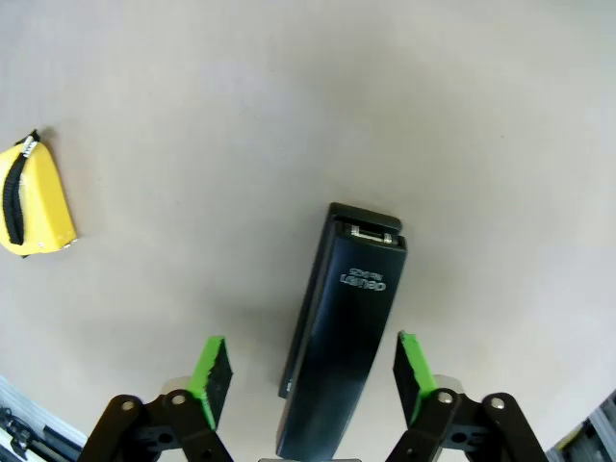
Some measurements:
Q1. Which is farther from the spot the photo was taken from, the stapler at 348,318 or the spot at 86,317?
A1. The spot at 86,317

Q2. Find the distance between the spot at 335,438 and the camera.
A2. 13.9cm

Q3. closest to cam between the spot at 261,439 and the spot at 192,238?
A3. The spot at 192,238

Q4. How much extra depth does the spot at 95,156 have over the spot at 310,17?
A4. 2.7cm

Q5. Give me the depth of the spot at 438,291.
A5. 16.5cm

